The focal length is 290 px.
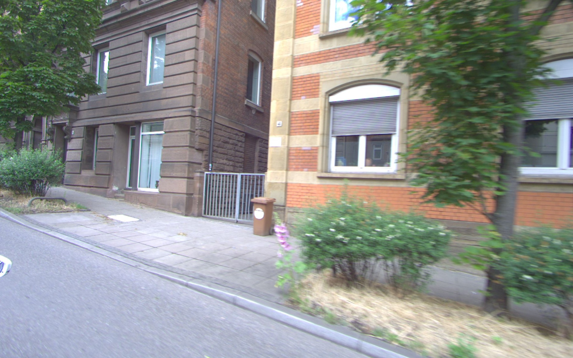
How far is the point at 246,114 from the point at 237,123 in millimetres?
807

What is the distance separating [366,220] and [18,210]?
8272 mm

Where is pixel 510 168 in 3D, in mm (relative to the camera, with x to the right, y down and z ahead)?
(2493, -202, 3298)

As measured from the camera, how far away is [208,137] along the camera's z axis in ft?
32.7

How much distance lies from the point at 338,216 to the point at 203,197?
6.62 metres

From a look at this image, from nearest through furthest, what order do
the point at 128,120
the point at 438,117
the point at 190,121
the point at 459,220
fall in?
the point at 438,117 → the point at 459,220 → the point at 190,121 → the point at 128,120

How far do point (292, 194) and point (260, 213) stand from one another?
3.37 feet

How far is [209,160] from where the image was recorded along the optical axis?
997 centimetres

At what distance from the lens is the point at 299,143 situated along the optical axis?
7.73 metres

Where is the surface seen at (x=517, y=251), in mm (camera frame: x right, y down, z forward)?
(2447, 660, 3142)

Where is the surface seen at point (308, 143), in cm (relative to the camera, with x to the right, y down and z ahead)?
(52, -107, 760)

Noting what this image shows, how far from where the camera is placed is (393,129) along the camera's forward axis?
684 centimetres

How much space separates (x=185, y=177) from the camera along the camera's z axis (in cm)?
938

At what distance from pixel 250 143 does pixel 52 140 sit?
9.20 metres

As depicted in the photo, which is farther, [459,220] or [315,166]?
[315,166]

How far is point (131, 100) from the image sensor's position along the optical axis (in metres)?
11.0

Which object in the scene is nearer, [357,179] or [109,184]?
[357,179]

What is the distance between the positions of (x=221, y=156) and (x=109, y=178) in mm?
4568

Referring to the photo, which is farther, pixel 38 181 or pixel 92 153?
pixel 92 153

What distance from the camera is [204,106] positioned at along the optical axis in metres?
9.78

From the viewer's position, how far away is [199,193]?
9.53 m

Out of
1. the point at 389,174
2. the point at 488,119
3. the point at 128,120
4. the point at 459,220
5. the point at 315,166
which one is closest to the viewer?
the point at 488,119

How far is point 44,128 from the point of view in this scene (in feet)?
44.9
